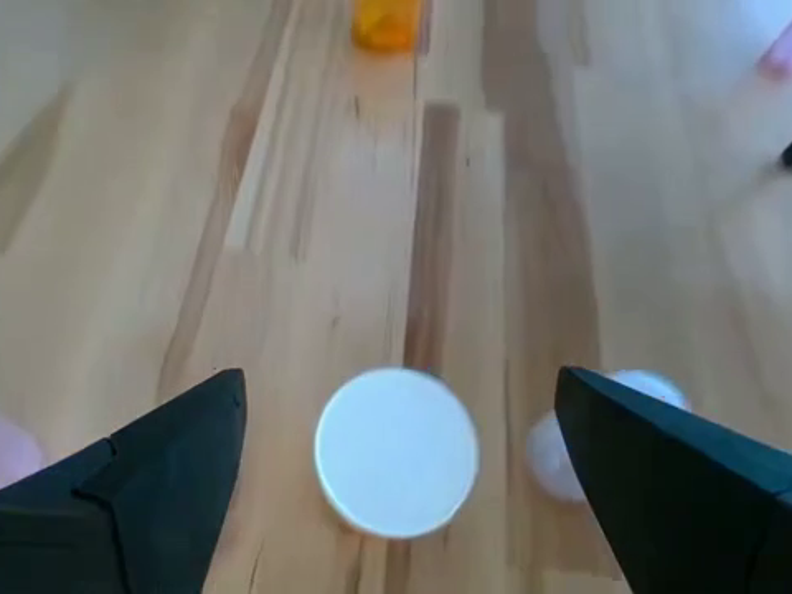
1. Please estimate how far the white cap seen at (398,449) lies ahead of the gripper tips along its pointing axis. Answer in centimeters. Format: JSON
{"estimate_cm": 2.6}
